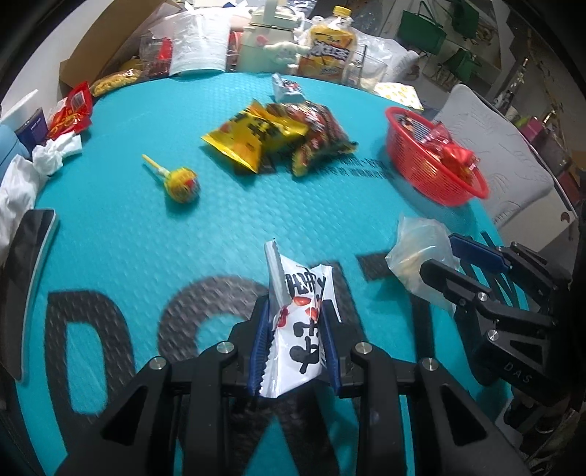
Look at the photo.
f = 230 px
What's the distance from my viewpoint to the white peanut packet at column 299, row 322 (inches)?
3.7 in
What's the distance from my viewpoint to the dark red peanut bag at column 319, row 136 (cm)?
17.9 cm
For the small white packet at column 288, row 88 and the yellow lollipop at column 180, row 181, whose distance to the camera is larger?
the small white packet
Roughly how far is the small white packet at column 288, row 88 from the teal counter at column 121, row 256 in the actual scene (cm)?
26.4 cm
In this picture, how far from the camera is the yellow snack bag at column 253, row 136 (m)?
0.166 m
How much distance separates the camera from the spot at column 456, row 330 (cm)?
15.3 cm
